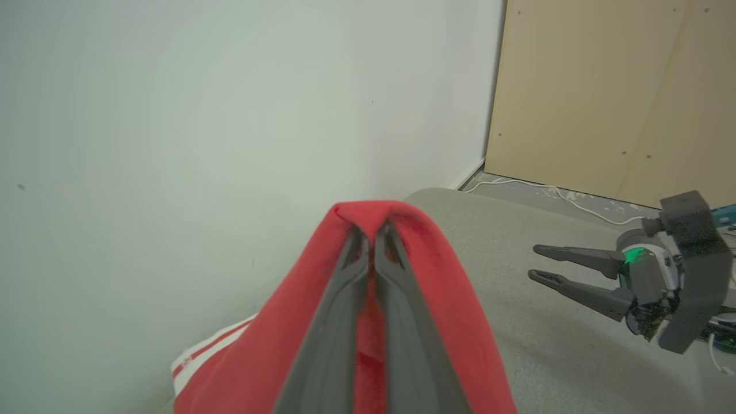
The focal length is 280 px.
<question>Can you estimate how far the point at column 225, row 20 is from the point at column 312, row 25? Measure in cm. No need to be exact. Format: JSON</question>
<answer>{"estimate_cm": 14}</answer>
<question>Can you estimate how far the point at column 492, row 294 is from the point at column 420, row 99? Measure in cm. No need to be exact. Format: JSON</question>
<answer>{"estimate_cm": 52}</answer>
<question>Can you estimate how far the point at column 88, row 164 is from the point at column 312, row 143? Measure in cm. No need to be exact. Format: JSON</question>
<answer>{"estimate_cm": 30}</answer>
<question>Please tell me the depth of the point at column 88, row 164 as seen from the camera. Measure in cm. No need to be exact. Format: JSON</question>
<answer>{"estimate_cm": 28}</answer>
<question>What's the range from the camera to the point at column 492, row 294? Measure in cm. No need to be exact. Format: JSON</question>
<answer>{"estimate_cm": 38}</answer>
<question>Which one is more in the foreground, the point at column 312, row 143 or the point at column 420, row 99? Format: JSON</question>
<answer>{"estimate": "point at column 312, row 143"}</answer>
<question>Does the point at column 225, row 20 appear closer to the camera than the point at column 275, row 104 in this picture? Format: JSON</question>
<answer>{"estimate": true}</answer>
